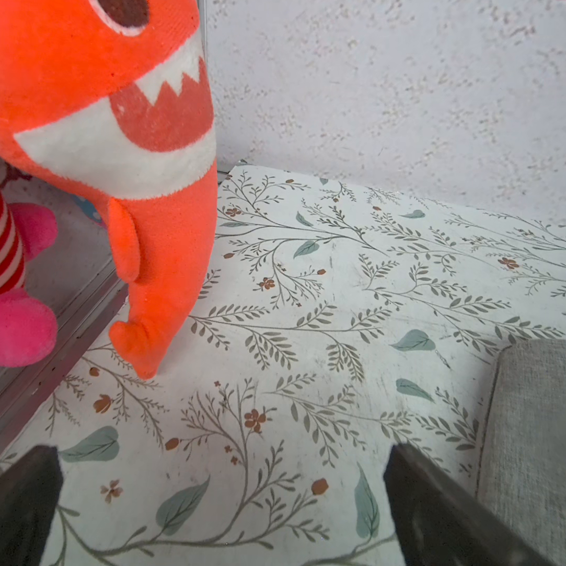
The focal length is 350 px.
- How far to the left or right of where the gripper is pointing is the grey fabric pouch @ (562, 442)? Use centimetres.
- 16.0 cm to the right
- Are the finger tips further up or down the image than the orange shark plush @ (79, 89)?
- down
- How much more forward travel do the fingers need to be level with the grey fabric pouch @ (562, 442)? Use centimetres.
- approximately 5.1 cm
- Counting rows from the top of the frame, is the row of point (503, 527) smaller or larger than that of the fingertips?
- larger
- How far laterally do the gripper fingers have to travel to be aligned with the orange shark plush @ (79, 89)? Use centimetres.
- 5.1 cm to the left
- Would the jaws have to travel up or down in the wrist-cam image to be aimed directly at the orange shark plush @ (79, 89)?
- up
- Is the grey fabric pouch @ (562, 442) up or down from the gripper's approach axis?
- down
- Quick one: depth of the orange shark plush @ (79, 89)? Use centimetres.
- approximately 11.7 cm
